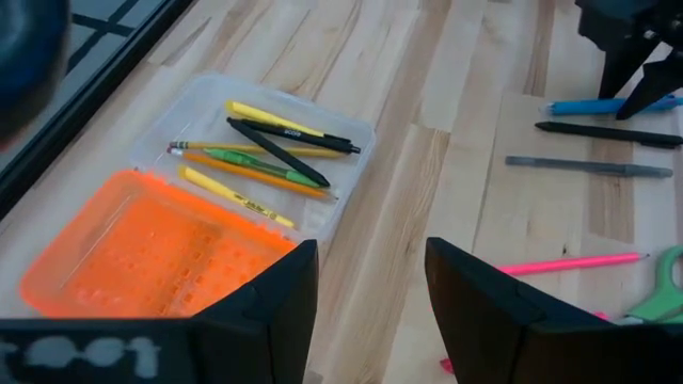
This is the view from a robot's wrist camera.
> How far forward, along the gripper's axis, is the green pen at (236, 158) from the tips of the jaws?
Options: 15.0 cm | 39.7 cm | 24.4 cm
24.4 cm
> How far forward, along the gripper's axis, is the black pen at (245, 129) from the tips of the jaws?
Options: 27.3 cm | 47.4 cm
27.3 cm
> How far forward, along the gripper's axis, is the pink pencil at (562, 265) from the tips of the jaws?
Options: 16.0 cm | 8.8 cm
16.0 cm
> With depth held fixed, what translation aligns the gripper with the pink pencil at (562, 265)?
Options: right 17.7 cm, then up 10.1 cm | left 17.7 cm, then up 10.1 cm | right 17.7 cm, then down 10.1 cm | left 17.7 cm, then down 10.1 cm
right 17.7 cm, then down 10.1 cm
> Relative to the hand, does the black pen at (245, 129) fall on the left or right?
Options: right | left
left
